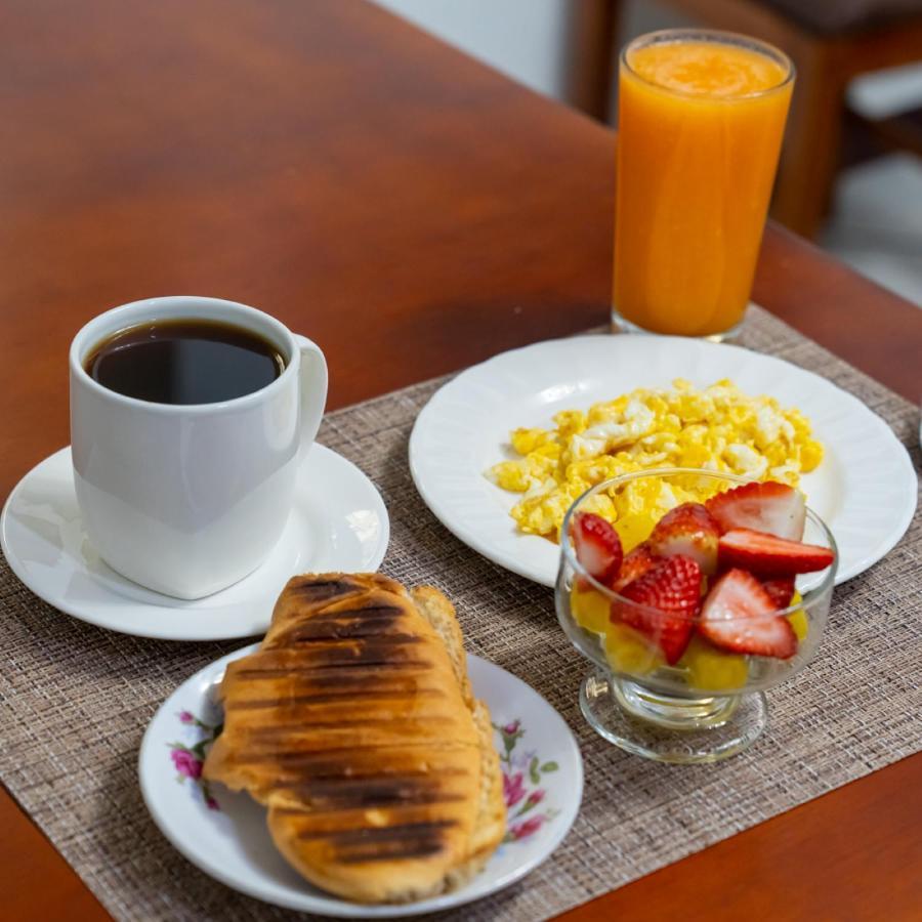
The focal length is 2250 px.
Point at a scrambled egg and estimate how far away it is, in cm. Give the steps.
Pixel: (650, 447)
Endpoints: (493, 480), (809, 425)
Apparent span = √((809 − 493)² + (480 − 425)²) = 321 px
Real span ≈ 14.9 cm
Depth = focal length × real span ÷ apparent span = 2250 × 14.9 ÷ 321 = 104.4 cm
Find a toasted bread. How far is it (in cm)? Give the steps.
Pixel: (363, 740)
Endpoints: (301, 577), (424, 896)
Apparent span = √((424 − 301)² + (896 − 577)²) = 342 px
Real span ≈ 12.7 cm
Depth = focal length × real span ÷ apparent span = 2250 × 12.7 ÷ 342 = 83.6 cm
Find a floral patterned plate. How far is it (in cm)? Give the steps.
Pixel: (243, 820)
Endpoints: (144, 801), (581, 789)
Apparent span = √((581 − 144)² + (801 − 789)²) = 437 px
Real span ≈ 16.3 cm
Depth = focal length × real span ÷ apparent span = 2250 × 16.3 ÷ 437 = 83.9 cm
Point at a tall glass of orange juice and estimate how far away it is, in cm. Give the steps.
Pixel: (693, 176)
Endpoints: (674, 333), (711, 32)
Apparent span = √((711 − 674)² + (333 − 32)²) = 303 px
Real span ≈ 15.6 cm
Depth = focal length × real span ÷ apparent span = 2250 × 15.6 ÷ 303 = 115.8 cm
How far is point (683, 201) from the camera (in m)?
1.148
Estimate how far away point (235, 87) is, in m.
1.427
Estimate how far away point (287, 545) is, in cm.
98.5
